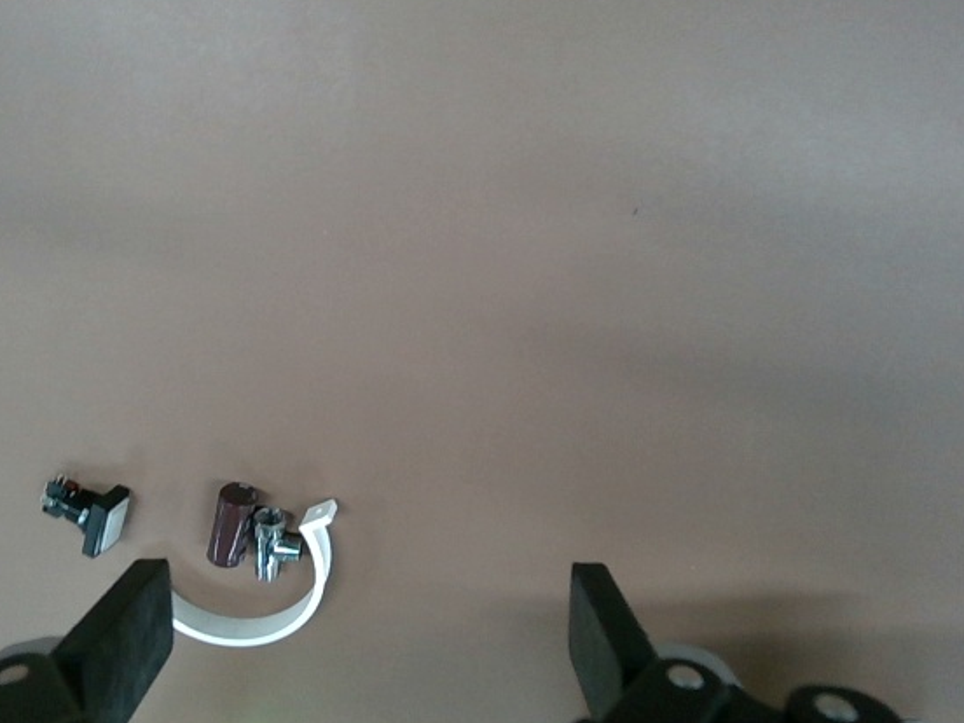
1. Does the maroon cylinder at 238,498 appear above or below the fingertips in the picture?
above
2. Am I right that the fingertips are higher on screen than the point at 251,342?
no
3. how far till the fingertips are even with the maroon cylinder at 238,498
34.8 centimetres
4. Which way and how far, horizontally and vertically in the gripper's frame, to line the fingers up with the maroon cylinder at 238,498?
12.4 centimetres to the left and 8.7 centimetres down
